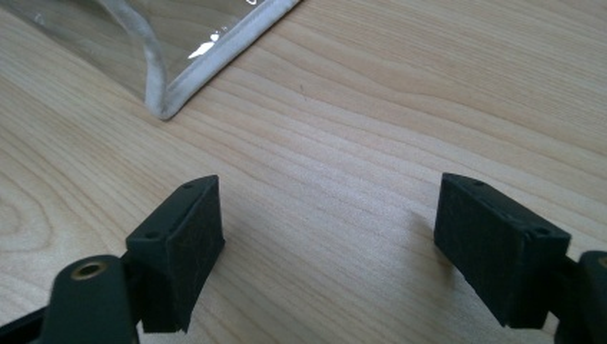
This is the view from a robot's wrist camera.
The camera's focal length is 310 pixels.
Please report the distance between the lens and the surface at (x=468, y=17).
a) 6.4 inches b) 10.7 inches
a)
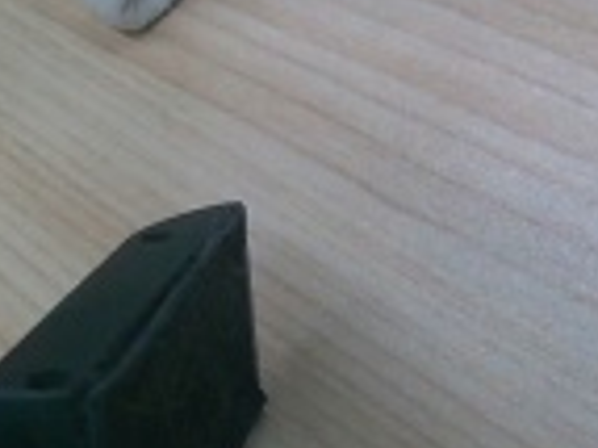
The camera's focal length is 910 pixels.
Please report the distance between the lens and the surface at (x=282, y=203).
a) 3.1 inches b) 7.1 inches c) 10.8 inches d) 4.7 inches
d)
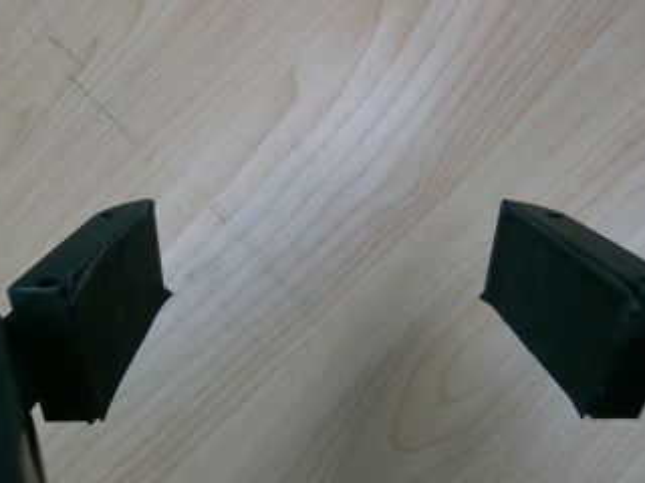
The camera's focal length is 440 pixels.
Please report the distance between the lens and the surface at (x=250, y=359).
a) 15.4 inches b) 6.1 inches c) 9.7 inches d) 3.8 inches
b)
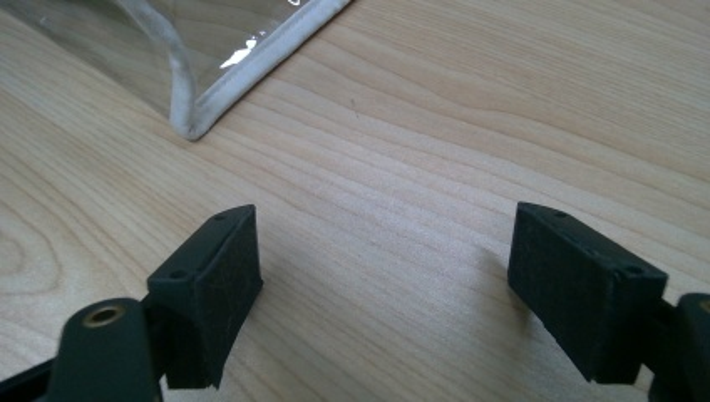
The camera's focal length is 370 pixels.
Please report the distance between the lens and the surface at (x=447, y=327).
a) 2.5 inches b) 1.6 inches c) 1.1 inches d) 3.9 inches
d)
